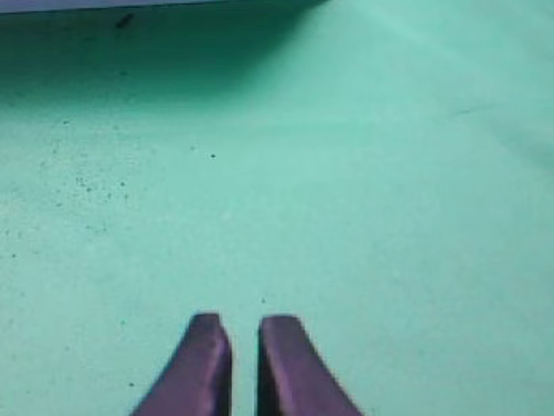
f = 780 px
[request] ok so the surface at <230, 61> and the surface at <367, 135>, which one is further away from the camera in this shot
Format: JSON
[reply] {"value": "surface at <230, 61>"}
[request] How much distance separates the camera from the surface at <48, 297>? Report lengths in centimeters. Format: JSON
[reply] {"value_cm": 30.3}
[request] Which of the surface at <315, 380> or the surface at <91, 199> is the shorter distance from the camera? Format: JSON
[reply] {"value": "surface at <315, 380>"}
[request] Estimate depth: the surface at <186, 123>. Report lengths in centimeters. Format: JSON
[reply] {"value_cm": 38.1}
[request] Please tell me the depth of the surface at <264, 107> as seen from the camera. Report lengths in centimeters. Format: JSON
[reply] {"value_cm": 38.5}
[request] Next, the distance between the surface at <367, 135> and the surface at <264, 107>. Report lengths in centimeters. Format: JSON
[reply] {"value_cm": 5.7}
